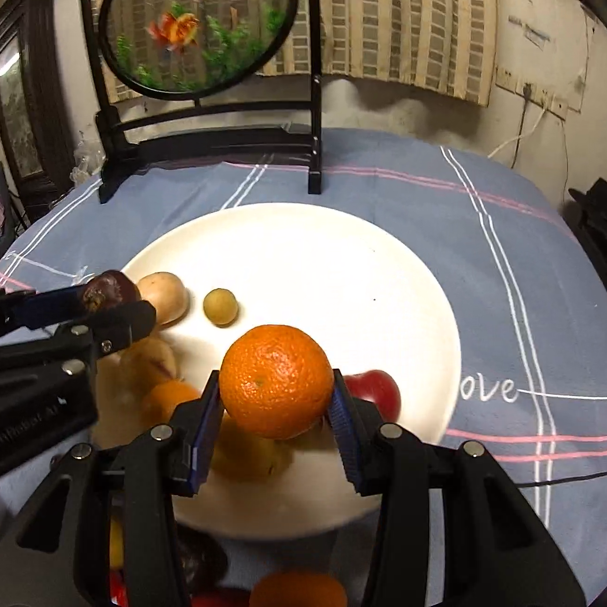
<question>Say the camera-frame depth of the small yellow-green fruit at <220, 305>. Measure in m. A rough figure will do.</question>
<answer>The small yellow-green fruit at <220, 305> sits about 0.19 meters away.</answer>
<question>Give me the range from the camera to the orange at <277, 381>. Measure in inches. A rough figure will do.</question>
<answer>About 4 inches.</answer>
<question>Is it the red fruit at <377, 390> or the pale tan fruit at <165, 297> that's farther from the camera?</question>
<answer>The pale tan fruit, I'd say.</answer>
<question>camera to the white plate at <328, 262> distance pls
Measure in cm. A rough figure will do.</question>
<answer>Roughly 24 centimeters.</answer>
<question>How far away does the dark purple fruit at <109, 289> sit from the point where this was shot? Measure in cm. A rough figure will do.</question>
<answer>Looks like 13 centimeters.</answer>
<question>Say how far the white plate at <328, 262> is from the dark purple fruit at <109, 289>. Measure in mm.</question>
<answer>~169 millimeters</answer>
